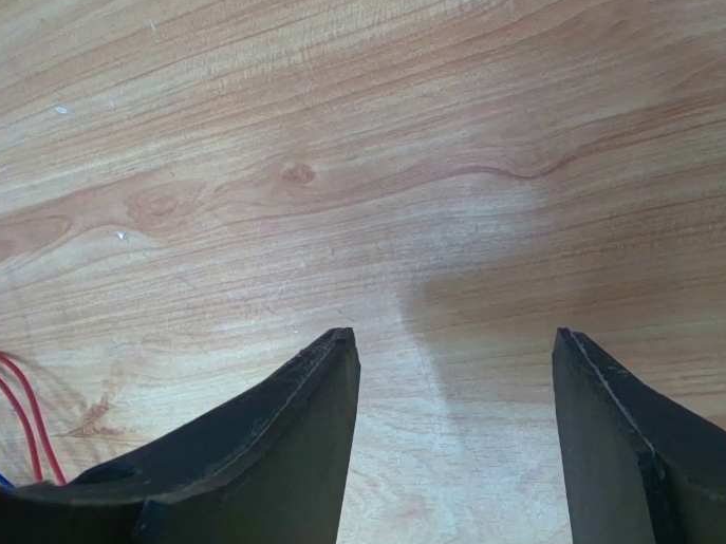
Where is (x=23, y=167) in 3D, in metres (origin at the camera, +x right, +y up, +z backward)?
(-0.102, 0.032, -0.222)

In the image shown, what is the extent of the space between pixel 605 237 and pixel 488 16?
54 millimetres

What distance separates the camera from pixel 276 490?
8.9cm

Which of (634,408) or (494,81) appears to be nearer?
(634,408)

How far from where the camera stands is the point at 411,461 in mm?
174

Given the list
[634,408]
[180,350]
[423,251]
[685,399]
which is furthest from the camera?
[180,350]

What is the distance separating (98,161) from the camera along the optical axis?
0.679ft

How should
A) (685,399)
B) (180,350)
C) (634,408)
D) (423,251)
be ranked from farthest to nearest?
(180,350) → (423,251) → (685,399) → (634,408)

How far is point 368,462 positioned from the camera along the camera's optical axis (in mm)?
181

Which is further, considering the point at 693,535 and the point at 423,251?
the point at 423,251

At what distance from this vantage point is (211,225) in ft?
0.628

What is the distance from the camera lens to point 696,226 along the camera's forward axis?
0.433 ft

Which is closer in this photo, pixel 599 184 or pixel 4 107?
pixel 599 184

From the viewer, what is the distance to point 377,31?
159mm

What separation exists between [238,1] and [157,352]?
0.101 m

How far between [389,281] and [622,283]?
56 mm

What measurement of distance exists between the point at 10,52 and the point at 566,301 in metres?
0.179

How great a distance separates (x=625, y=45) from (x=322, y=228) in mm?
84

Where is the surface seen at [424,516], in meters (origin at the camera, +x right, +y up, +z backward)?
(0.016, -0.063, -0.176)

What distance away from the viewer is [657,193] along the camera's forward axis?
135 millimetres

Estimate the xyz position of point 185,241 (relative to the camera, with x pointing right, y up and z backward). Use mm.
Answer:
(-48, 8, -197)

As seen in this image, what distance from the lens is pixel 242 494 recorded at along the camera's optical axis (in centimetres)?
7.6
